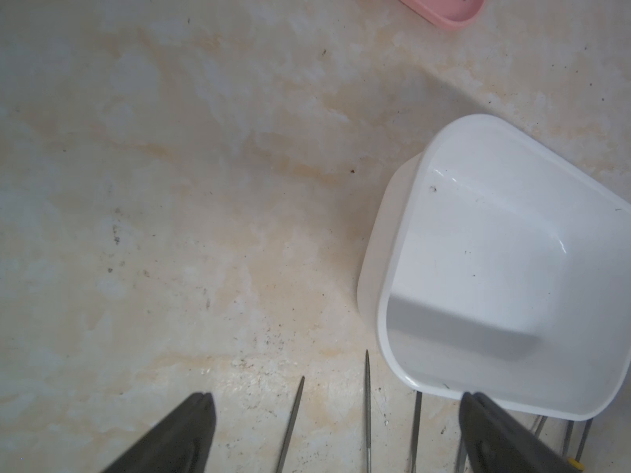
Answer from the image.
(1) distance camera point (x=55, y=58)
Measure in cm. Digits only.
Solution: 15.8
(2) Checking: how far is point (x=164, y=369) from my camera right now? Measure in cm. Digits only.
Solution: 17.9
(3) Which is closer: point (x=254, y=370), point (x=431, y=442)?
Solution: point (x=254, y=370)
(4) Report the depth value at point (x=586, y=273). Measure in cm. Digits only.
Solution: 23.3
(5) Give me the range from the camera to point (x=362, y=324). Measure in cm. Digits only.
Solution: 21.3
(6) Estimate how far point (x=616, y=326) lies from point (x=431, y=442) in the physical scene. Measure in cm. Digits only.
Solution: 18.5
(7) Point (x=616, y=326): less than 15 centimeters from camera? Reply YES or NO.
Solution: NO
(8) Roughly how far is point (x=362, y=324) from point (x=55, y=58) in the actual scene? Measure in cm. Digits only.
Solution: 25.0
